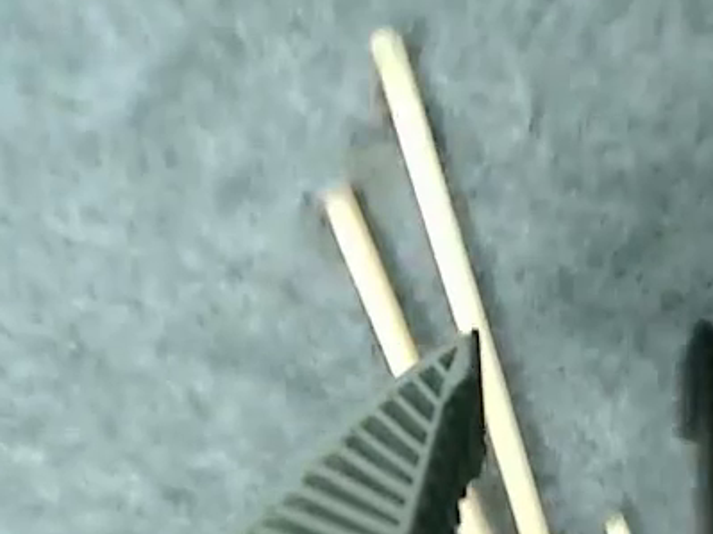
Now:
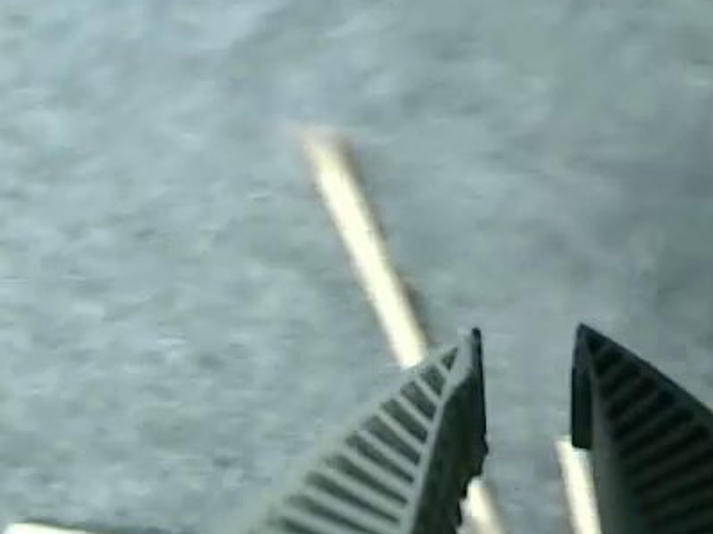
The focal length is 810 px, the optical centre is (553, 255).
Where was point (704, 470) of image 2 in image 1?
on the gripper
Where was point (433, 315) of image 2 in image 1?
hidden
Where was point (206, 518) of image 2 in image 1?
out of view
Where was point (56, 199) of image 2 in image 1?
out of view
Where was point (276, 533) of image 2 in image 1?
on the gripper
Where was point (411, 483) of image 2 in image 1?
on the gripper
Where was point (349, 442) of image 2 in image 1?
on the gripper
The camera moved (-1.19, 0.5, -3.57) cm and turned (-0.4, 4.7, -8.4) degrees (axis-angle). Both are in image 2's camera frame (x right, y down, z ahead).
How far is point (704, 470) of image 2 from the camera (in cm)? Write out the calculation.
Match in image 1: it moves with the camera, so can't triangulate
Depth ≈ 9.6 cm
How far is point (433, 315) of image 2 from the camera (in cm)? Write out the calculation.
Match in image 1: hidden, so can't triangulate
Depth ≈ 19.1 cm
